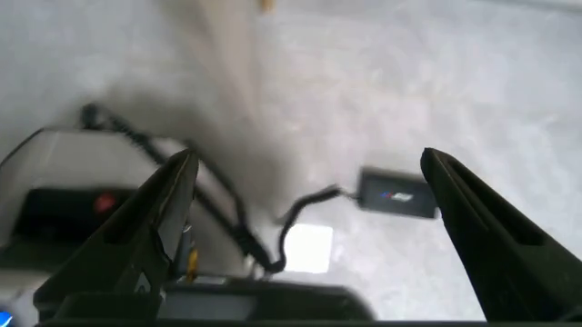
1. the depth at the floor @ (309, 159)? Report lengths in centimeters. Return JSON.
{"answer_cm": 77.3}
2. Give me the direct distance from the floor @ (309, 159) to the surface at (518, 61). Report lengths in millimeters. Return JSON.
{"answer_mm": 637}
